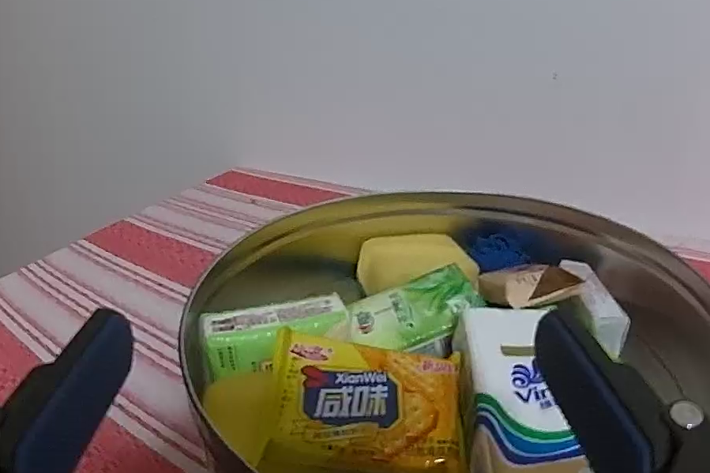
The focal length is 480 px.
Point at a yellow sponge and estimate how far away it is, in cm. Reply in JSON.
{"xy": [410, 255], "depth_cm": 34.0}
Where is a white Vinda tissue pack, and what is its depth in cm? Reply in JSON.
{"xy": [512, 417], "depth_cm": 16.0}
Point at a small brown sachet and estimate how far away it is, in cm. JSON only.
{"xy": [532, 284], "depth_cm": 26.1}
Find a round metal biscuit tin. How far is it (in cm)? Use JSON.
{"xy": [706, 290], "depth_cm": 21.4}
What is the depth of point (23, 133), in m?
0.96
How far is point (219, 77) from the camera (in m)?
0.61
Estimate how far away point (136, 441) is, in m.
0.21
